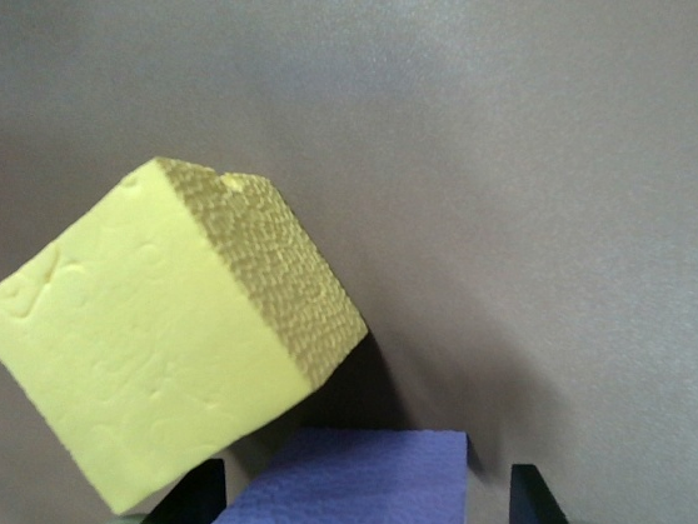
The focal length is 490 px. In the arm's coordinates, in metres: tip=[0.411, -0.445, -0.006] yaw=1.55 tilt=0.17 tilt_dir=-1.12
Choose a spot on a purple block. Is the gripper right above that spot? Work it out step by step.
Purple block: at (344, 500)
Spot straight below the gripper: (370, 484)
Error right in the image ≈ 0.003 m
Error up in the image ≈ 0.019 m, ignoring height (the point only appears below the landing spot because of the viewpoint)
Image right, in the arm's axes = (cos(yaw), sin(yaw)) = (cos(1.55), sin(1.55)) = (0.021, 1.000)
Image up, in the arm's axes = (-sin(yaw), cos(yaw)) = (-1.000, 0.021)
Move = error right × image right + error up × image up = 0.003 × (0.021, 1.000) + 0.019 × (-1.000, 0.021) = (-0.019, 0.003) m
Goal = tip + move = (0.411, -0.445) + (-0.019, 0.003) = (0.392, -0.442) m
Length of the move = √((-0.019)² + 0.003²) = 0.019 m
Lined up (within 0.02 m)? 0.019 < 0.02, so yes
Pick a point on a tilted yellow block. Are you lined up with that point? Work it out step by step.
Tilted yellow block: at (171, 339)
Spot straight below the gripper: (370, 484)
Error right in the image ≈ -0.027 m
Error up in the image ≈ 0.065 m
Image right, in the arm's axes = (cos(yaw), sin(yaw)) = (cos(1.55), sin(1.55)) = (0.021, 1.000)
Image up, in the arm's axes = (-sin(yaw), cos(yaw)) = (-1.000, 0.021)
Move = error right × image right + error up × image up = -0.027 × (0.021, 1.000) + 0.065 × (-1.000, 0.021) = (-0.066, -0.026) m
Goal = tip + move = (0.411, -0.445) + (-0.066, -0.026) = (0.345, -0.471) m
Length of the move = √((-0.066)² + (-0.026)²) = 0.071 m
Lined up (within 0.02 m)? 0.071 ≥ 0.02, so no
